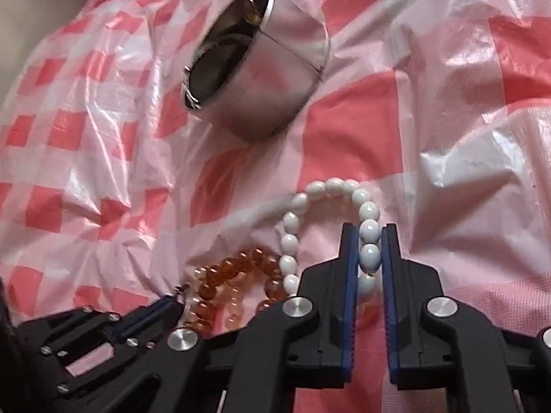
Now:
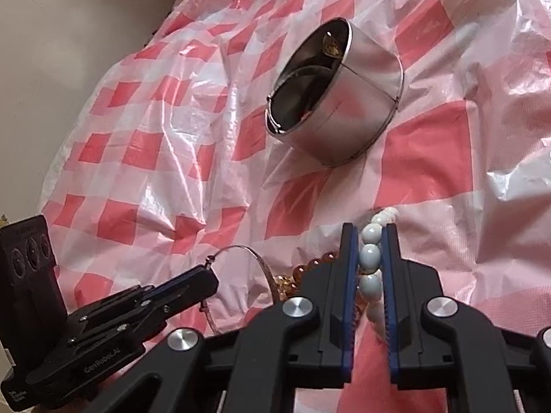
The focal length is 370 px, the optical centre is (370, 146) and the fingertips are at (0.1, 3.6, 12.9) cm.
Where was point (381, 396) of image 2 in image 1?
[328, 402]
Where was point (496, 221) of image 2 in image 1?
[431, 208]
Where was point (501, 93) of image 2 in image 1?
[437, 63]
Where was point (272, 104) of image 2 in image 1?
[191, 77]
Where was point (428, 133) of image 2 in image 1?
[353, 107]
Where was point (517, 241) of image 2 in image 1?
[455, 231]
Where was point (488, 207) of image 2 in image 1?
[422, 192]
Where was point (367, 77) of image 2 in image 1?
[289, 46]
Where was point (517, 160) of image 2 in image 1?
[455, 139]
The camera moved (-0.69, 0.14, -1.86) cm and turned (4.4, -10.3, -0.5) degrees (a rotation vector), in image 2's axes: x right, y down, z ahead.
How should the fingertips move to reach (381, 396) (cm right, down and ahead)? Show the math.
In image 1: (328, 402)
Lens distortion: large, but it mostly cancels out here
Without the rotation = (328, 402) rotated by (-4.4, 10.3, 0.5) degrees = (392, 445)
Shift in y = 445 - 396 = 49 px
Pixels from centre = 445 - 146 = 299 px
Depth = (focal length × move down - pixels from centre × move ahead) / shift = (370 × 0.14 - 299 × (-1.86)) / 49 = (51.8 - (-556.14)) / 49 = 607.94 / 49 = 12.4 cm
Right of the camera ≈ 0.5 cm
Down from the camera ≈ 10.0 cm
Offset = (right, down, depth) - fingertips = (0.5, 10.0, 12.4) - (0.1, 3.6, 12.9) = (0.4, 6.4, -0.5) cm
If I closed now, would that point be between the fingertips? no
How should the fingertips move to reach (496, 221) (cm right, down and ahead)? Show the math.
In image 1: (431, 208)
Lens distortion: too large to triangulate
Depth ≈ 13.0 cm
Right of the camera ≈ 4.7 cm
Down from the camera ≈ 2.8 cm
Offset = (right, down, depth) - fingertips = (4.7, 2.8, 13.0) - (0.1, 3.6, 12.9) = (4.6, -0.8, 0.1) cm
If I closed now, would that point be between the fingertips? maybe
